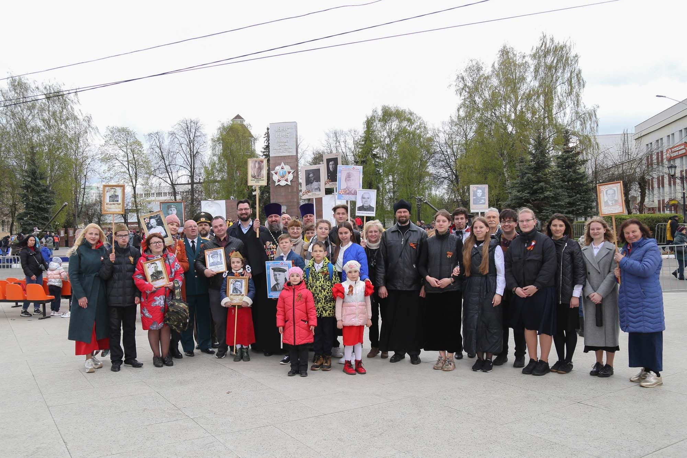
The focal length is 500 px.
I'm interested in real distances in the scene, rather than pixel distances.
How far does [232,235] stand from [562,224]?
183 inches

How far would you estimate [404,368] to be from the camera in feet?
21.3

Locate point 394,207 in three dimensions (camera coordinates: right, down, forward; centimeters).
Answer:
(72, -31, 703)

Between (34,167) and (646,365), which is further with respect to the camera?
(34,167)

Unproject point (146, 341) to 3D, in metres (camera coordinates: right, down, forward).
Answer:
(-3.37, 1.92, 8.47)

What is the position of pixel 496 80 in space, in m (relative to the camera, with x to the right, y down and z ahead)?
(10.56, -10.24, 34.12)

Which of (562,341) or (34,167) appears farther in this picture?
(34,167)

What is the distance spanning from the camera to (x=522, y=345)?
6.56m

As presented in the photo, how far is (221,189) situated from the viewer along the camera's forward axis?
161 ft

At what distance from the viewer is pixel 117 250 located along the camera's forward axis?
6.50 metres

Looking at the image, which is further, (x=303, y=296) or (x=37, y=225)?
(x=37, y=225)

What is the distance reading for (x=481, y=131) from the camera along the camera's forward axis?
113ft

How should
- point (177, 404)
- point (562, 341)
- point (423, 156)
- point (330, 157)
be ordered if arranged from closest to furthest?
point (177, 404) < point (562, 341) < point (330, 157) < point (423, 156)

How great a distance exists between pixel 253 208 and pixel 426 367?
37.5 m

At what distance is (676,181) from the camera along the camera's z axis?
5269cm

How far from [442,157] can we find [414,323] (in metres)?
48.1

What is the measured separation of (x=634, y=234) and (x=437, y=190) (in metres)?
47.7

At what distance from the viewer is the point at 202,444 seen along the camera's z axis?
3945 millimetres

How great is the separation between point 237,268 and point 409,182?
4023cm

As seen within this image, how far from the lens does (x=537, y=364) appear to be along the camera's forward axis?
6094 millimetres

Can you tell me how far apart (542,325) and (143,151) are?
4790 centimetres

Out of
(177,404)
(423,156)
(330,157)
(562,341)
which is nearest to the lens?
(177,404)

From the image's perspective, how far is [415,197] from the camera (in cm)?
4572
